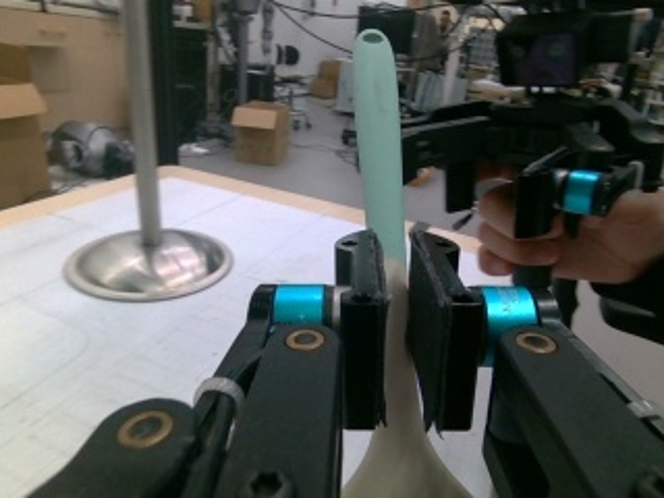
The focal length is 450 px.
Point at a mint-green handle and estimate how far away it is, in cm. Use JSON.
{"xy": [376, 113], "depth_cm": 13.0}
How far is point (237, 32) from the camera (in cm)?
335.5
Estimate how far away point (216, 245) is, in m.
0.47
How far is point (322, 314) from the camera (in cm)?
8.1
